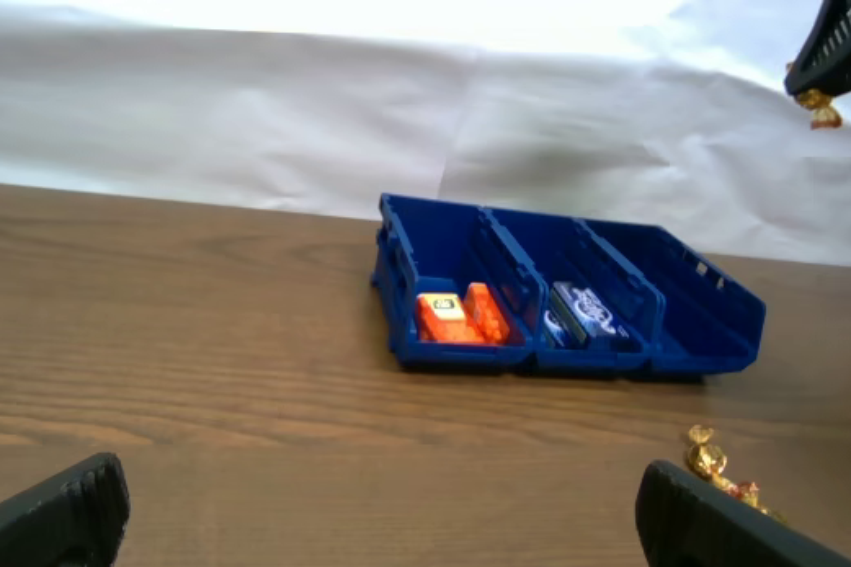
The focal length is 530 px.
Q1. How far away is the blue three-compartment tray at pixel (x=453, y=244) from the hand's fingertips (centimeters)? Answer in a sentence.
A1. It measures 43.3 cm.

